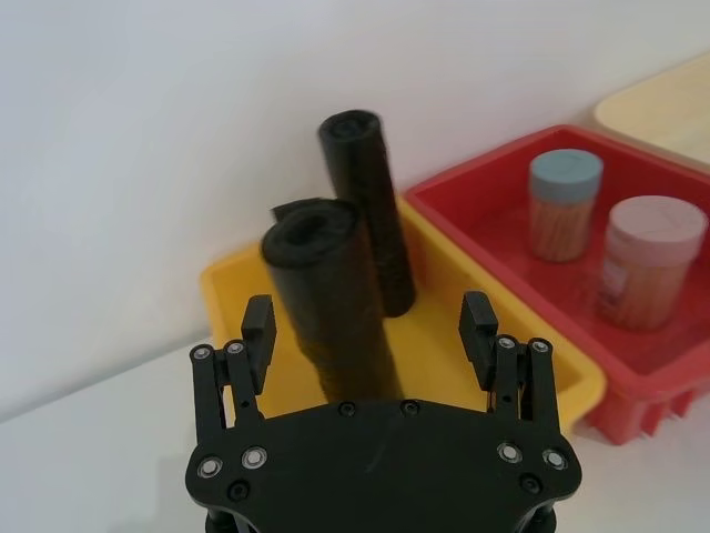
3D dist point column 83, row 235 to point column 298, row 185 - 160 mm
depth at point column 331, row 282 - 188 mm
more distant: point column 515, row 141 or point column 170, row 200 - point column 515, row 141
